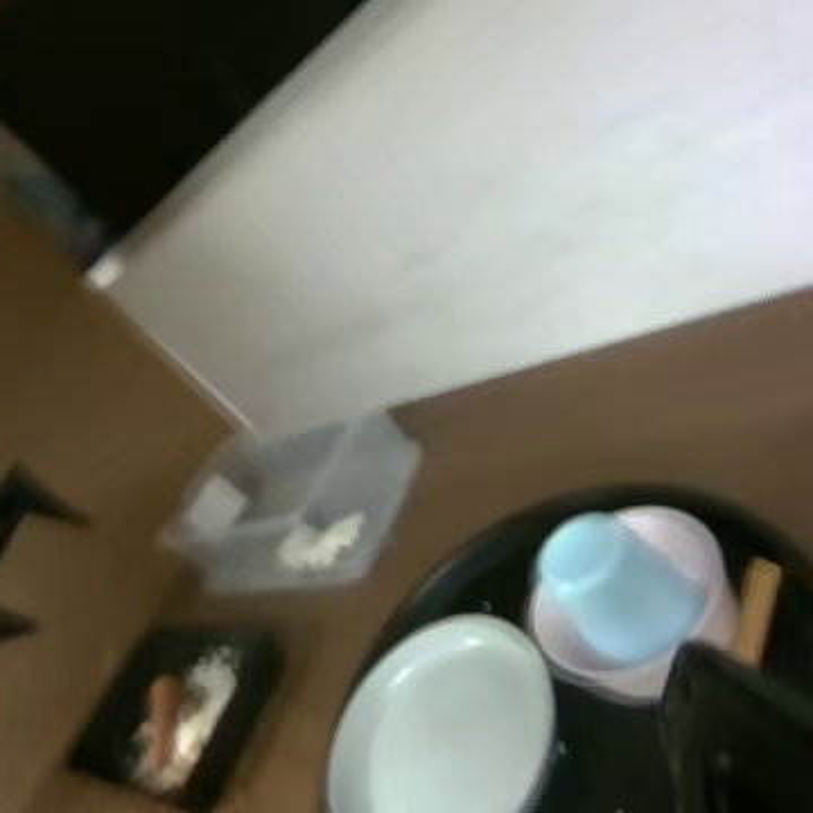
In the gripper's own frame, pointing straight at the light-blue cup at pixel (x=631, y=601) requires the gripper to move down.
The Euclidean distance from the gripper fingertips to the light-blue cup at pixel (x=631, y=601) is 370 mm.
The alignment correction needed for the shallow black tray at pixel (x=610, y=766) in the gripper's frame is 175 mm right and 289 mm down.
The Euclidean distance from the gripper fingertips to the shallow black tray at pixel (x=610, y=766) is 404 mm.
